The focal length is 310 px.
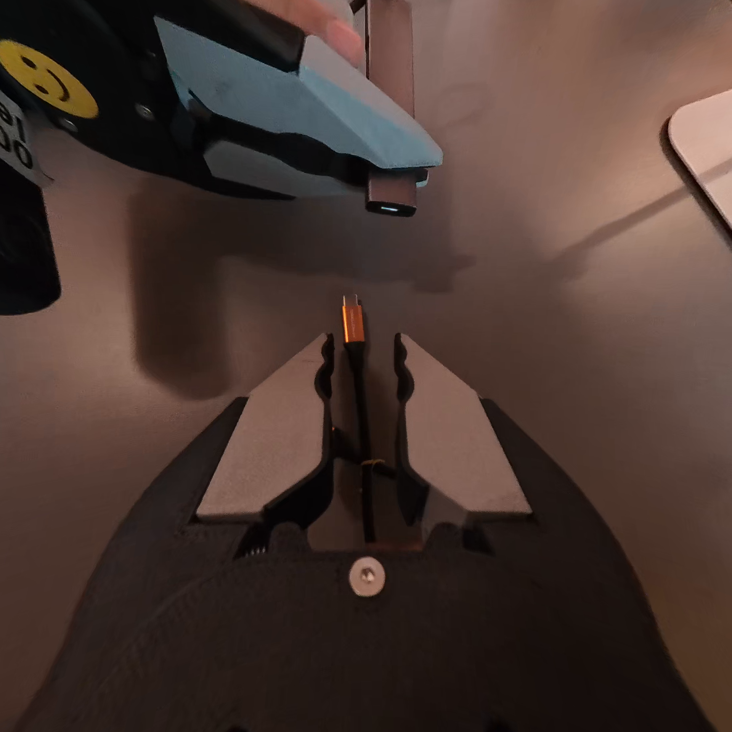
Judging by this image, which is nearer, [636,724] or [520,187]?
[636,724]

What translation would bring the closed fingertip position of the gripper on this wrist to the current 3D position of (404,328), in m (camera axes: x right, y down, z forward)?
(0.022, -0.007, 0.018)

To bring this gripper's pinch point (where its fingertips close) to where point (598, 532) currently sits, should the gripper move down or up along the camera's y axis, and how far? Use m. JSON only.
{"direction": "down", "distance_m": 0.047}

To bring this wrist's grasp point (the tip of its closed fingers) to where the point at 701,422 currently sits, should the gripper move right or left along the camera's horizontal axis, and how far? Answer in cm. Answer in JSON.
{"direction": "right", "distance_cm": 18.9}

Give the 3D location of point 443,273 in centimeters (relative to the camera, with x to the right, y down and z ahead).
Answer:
(4.5, -5.4, 18.0)

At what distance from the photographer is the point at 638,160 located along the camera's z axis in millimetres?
208

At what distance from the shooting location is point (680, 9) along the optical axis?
9.52 inches

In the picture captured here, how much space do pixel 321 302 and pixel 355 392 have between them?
54 mm

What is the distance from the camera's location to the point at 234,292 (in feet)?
0.55

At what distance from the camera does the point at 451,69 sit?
21.2 centimetres

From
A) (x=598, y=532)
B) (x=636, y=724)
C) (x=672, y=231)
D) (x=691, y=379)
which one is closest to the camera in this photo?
(x=636, y=724)

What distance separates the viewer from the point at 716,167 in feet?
0.68

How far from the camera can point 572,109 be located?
0.21m

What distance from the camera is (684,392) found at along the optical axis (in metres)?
0.18

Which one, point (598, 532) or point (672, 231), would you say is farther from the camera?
point (672, 231)

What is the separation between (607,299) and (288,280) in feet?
0.62

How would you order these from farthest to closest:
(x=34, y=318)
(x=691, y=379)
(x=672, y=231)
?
(x=672, y=231) > (x=691, y=379) > (x=34, y=318)

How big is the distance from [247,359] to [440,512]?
0.417ft

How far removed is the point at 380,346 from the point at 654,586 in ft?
0.60

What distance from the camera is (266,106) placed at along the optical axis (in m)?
0.11

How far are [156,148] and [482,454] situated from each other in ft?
0.57

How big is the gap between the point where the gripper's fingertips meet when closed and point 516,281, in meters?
0.10

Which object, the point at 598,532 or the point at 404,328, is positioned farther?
the point at 404,328

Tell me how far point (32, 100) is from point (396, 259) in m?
0.16

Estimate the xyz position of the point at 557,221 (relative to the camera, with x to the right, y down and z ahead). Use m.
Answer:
(0.121, -0.091, 0.193)

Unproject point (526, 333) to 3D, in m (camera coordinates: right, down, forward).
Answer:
(0.092, -0.019, 0.176)

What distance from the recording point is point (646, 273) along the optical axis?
190 mm
